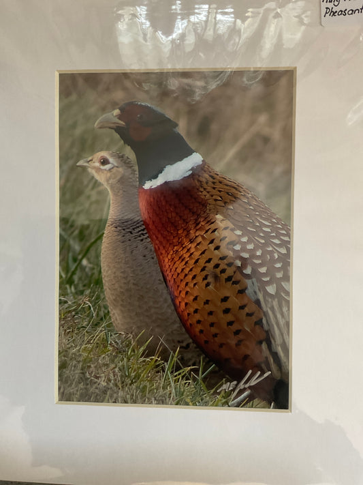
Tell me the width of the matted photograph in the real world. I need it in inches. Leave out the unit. 4.7
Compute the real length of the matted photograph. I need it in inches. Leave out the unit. 6.8
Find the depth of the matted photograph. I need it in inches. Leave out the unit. 11.1
